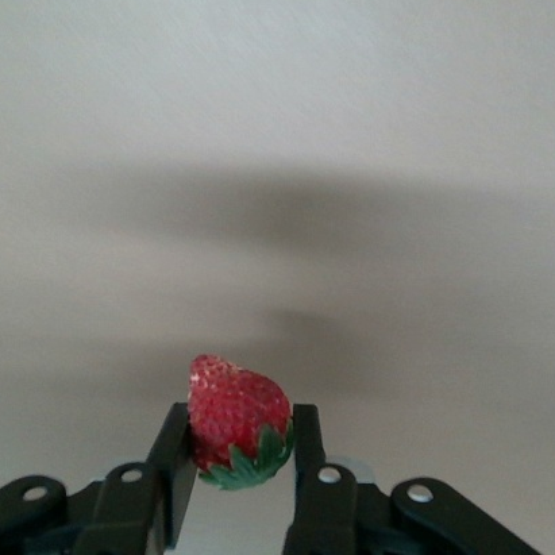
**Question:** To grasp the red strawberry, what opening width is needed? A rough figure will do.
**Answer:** 3 centimeters

